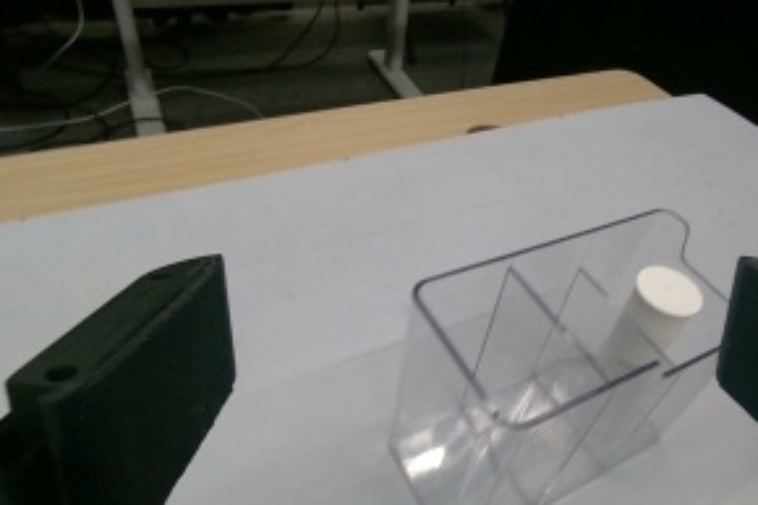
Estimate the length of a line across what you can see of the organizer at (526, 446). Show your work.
Actual size ~ 15.3 cm
Opposite edges: (390, 444), (703, 277)
Size in pixels = sqrt((703 - 390)**2 + (444 - 277)**2) = 355 px
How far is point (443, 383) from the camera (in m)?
0.187
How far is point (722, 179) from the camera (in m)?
0.466
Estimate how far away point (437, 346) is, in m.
0.179
